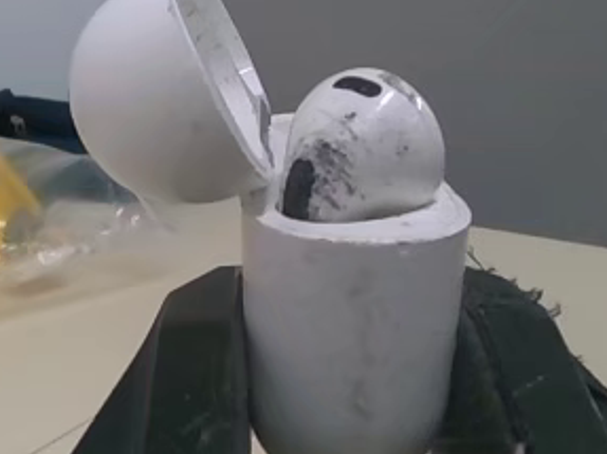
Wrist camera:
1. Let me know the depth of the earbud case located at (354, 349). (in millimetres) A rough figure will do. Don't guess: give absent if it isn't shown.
72
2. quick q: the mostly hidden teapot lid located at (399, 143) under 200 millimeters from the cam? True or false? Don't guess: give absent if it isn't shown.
absent
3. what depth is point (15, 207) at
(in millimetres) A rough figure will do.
532
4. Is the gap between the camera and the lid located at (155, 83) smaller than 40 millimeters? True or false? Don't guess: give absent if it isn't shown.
False.
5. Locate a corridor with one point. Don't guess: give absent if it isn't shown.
absent
